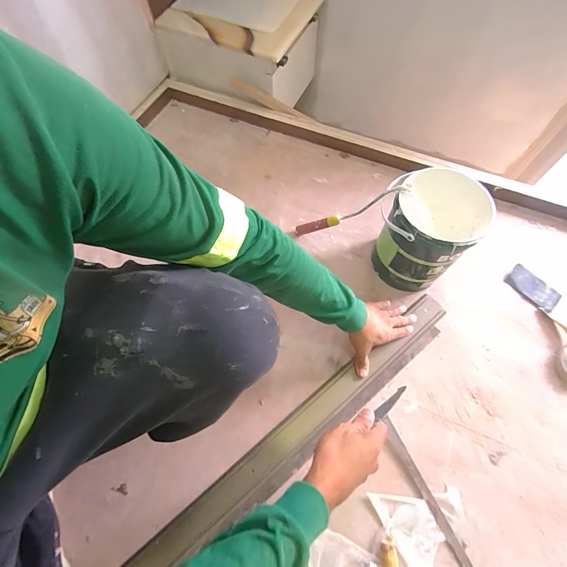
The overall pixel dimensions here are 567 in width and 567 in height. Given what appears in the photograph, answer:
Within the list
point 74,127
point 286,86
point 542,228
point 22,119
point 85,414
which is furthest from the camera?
point 286,86

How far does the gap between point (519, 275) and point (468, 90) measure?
638 millimetres

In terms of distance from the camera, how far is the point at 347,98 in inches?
47.66

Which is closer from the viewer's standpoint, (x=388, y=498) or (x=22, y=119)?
(x=22, y=119)

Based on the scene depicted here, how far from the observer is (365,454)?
418 millimetres

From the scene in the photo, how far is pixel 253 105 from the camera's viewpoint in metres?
0.905

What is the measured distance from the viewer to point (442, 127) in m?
1.120

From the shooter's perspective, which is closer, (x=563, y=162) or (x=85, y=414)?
(x=85, y=414)

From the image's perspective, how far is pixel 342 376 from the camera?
0.641 metres

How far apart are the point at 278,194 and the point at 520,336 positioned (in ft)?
2.130

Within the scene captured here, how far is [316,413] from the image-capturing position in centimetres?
61.6

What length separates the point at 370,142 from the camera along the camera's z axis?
853 mm

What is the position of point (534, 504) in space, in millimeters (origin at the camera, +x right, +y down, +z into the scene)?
(434, 382, 545)

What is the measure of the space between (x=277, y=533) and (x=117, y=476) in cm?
40.0

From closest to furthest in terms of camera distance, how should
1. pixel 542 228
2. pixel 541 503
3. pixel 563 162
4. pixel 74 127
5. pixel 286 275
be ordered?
pixel 74 127, pixel 286 275, pixel 541 503, pixel 542 228, pixel 563 162

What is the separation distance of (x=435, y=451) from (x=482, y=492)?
9.3 cm

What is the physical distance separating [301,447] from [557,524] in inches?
17.47

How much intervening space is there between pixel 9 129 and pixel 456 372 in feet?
2.415

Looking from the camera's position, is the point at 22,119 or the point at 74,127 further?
the point at 74,127

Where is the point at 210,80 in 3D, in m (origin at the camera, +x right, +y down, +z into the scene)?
(-0.213, -0.590, 0.919)

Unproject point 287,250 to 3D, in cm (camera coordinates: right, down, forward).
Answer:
(0.6, -4.5, 42.8)

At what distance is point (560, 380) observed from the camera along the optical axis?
24.58 inches

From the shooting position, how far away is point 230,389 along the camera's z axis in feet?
0.984
